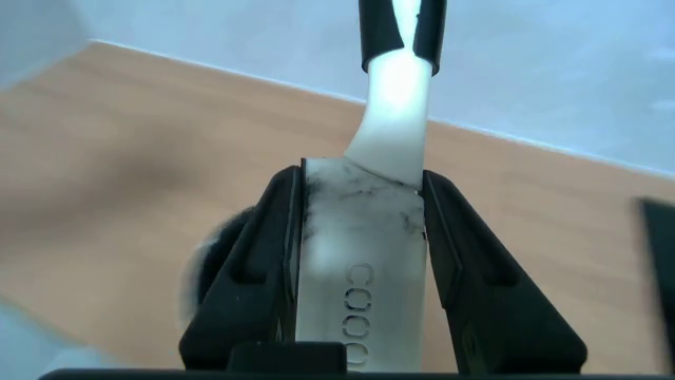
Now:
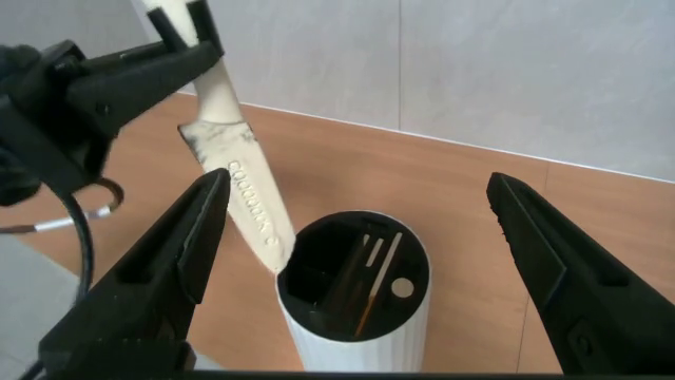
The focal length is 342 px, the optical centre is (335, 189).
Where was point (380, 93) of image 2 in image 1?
[341, 59]
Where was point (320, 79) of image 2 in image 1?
[273, 40]
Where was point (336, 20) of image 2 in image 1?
out of view
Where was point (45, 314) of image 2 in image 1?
out of view
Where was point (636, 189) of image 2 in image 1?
[601, 177]
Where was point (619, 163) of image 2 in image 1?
[587, 149]
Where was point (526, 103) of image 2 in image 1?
[499, 80]
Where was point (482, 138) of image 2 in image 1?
[449, 116]
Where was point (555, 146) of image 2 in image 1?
[524, 128]
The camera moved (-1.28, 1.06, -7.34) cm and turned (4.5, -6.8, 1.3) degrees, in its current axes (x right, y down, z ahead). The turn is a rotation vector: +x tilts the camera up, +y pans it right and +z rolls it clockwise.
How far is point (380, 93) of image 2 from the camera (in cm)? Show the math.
In image 1: (341, 59)
Lens distortion: small
Corrected for the turn = (341, 59) rotated by (-4.5, 6.8, -1.3) degrees = (379, 87)
Shift in y = 87 - 93 = -6 px, too small to triangulate
Depth by eye: about 72.8 cm
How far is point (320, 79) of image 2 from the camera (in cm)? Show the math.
In image 1: (273, 40)
Lens distortion: small
Corrected for the turn = (273, 40) rotated by (-4.5, 6.8, -1.3) degrees = (313, 74)
Shift in x = 313 - 320 = -7 px, too small to triangulate
Depth by eye: about 78.5 cm
